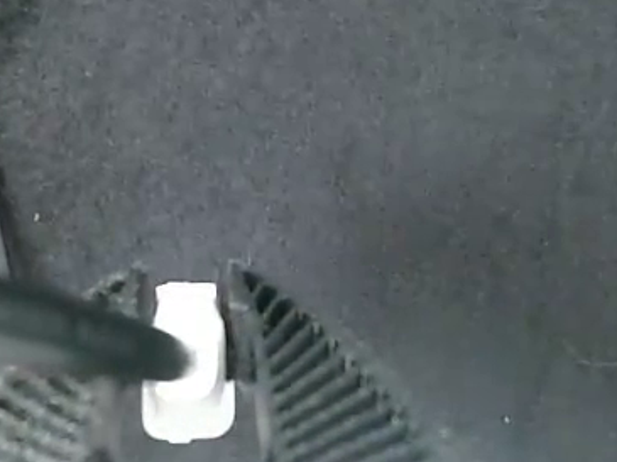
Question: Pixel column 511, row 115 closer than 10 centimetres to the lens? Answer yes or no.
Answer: no

